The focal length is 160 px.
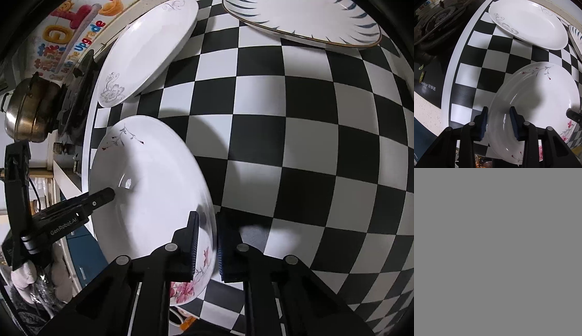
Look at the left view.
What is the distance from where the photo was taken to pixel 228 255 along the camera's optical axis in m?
0.074

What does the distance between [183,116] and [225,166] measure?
6.4cm

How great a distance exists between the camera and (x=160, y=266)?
0.203 feet

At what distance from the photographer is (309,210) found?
95mm

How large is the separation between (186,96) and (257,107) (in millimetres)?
70

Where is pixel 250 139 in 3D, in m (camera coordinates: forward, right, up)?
(0.114, 0.033, 0.027)

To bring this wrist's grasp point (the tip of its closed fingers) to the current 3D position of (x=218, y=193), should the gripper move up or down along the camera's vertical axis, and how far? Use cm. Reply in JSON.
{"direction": "up", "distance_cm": 2.2}

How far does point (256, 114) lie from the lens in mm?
111

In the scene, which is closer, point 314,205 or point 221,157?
point 314,205

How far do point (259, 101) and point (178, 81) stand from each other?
9.1 centimetres

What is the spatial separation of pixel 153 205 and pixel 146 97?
12.8 cm

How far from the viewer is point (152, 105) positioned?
6.43 inches

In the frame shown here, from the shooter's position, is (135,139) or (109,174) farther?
(109,174)

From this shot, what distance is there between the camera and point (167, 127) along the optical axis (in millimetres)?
114

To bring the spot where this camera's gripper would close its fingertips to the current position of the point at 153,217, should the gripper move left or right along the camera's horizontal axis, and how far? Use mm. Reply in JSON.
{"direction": "left", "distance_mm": 58}

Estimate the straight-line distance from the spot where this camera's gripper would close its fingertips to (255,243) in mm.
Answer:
44

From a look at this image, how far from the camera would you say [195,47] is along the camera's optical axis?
136mm

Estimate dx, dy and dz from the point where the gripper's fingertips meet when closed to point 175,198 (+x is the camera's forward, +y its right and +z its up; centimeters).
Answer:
(1.8, -2.9, 1.6)

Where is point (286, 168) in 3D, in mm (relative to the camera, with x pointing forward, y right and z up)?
(103, 56, 5)

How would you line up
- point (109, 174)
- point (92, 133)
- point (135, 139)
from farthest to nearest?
point (92, 133) > point (109, 174) > point (135, 139)

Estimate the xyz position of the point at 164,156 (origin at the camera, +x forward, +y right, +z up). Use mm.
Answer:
(147, -39, 18)

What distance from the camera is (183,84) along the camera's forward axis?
143 mm

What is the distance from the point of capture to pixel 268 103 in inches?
4.17

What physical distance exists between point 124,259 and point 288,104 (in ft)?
0.470

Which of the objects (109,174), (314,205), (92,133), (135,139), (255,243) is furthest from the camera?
(92,133)

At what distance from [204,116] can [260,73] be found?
0.062m
